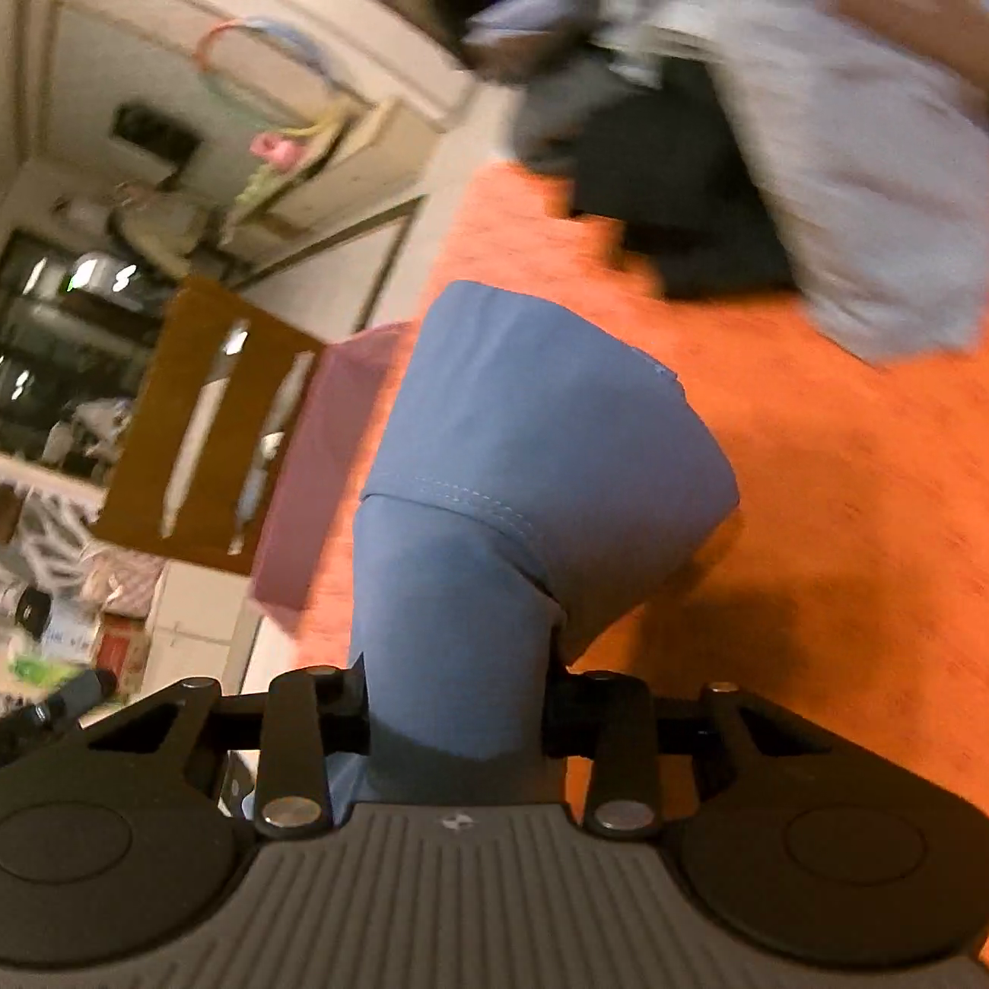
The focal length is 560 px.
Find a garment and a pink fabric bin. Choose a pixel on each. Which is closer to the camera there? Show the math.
Garment: pixel (657, 159), depth ≈ 22.0 cm
Pink fabric bin: pixel (349, 376), depth ≈ 79.9 cm
Compare the depths: 22.0 < 79.9
Closer to the camera: garment
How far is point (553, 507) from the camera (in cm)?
9.4
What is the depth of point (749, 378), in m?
0.231
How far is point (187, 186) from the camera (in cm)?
349.8
